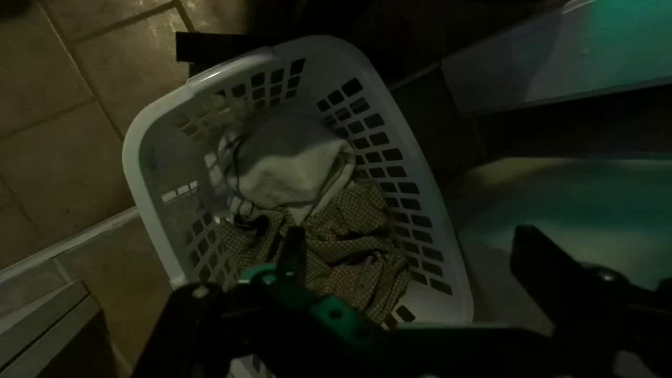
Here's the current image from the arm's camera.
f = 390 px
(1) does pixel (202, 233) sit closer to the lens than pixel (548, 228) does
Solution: No.
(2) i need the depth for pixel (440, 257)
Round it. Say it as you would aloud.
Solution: Seventy centimetres.
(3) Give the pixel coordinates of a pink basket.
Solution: Not found.
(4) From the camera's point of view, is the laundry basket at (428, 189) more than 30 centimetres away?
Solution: Yes.
